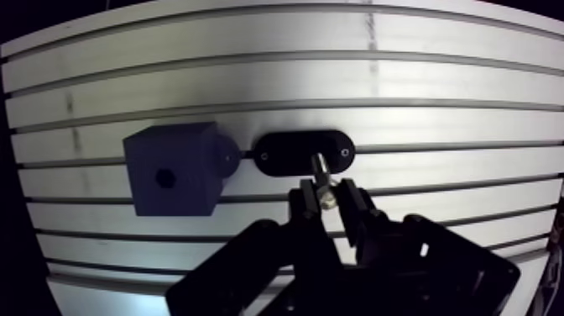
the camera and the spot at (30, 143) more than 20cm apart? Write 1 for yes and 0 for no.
1
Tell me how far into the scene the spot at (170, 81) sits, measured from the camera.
That's 31.9cm.
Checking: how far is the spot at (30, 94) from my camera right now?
The depth is 32.4cm.
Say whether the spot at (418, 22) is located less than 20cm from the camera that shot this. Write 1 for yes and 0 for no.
0
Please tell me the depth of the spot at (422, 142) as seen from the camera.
It's about 33.2cm away.
